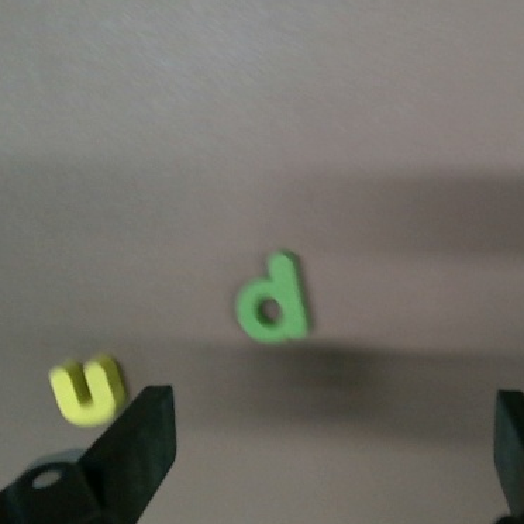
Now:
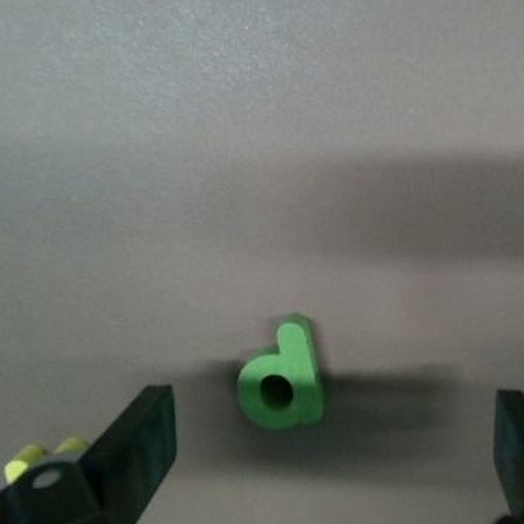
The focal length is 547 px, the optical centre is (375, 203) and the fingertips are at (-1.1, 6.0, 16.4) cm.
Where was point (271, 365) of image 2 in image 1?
[262, 288]
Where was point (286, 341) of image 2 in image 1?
[276, 269]
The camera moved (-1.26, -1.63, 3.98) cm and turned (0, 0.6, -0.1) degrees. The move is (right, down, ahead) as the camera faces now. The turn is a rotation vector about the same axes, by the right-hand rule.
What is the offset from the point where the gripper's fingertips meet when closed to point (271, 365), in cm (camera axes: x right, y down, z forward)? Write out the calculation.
Match in image 1: (262, 288)
Lens distortion: small
With the camera's turn undone = (262, 288) rotated by (0, -0.6, 0.1) degrees = (256, 288)
Disparity in y = 288 - 365 = -77 px
Pixels from centre = 288 - 203 = 85 px
Depth = (focal length × move down - pixels from centre × move ahead) / disparity = (547 × (-1.63) - 85 × 3.98) / (-77) = (-891.61 - 338.3) / (-77) = -1229.91 / (-77) = 16.0 cm
Right of the camera = (x - centre x) × depth / focal length = (271 - 375) × 16.0 / 547 = -3.0 cm
Down from the camera = (y - centre y) × depth / focal length = (365 - 203) × 16.0 / 547 = 4.7 cm
Offset = (right, down, depth) - fingertips = (-3.0, 4.7, 16.0) - (-1.1, 6.0, 16.4) = (-1.9, -1.3, -0.4) cm
Between the fingers? maybe
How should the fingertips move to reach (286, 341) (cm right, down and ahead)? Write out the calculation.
Match in image 1: (276, 269)
Lens distortion: small
With the camera's turn undone = (276, 269) rotated by (0, -0.6, 0.1) degrees = (270, 269)
Disparity in y = 269 - 341 = -72 px
Pixels from centre = 269 - 203 = 66 px
Depth = (focal length × move down - pixels from centre × move ahead) / disparity = (547 × (-1.63) - 66 × 3.98) / (-72) = (-891.61 - 262.68) / (-72) = -1154.29 / (-72) = 16.0 cm
Right of the camera = (x - centre x) × depth / focal length = (286 - 375) × 16.0 / 547 = -2.6 cm
Down from the camera = (y - centre y) × depth / focal length = (341 - 203) × 16.0 / 547 = 4.0 cm
Offset = (right, down, depth) - fingertips = (-2.6, 4.0, 16.0) - (-1.1, 6.0, 16.4) = (-1.5, -2.0, -0.4) cm
Between the fingers? no
